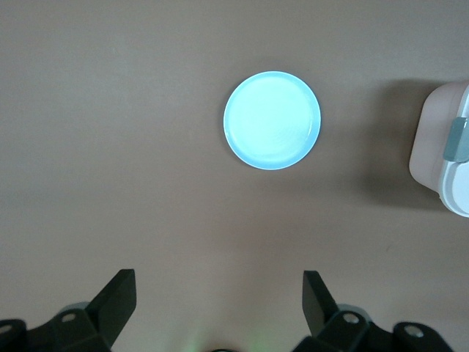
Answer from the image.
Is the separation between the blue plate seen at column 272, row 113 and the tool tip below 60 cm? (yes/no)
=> Yes
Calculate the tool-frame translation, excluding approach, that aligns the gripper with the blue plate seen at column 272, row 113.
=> Right by 8.0 cm, up by 15.6 cm
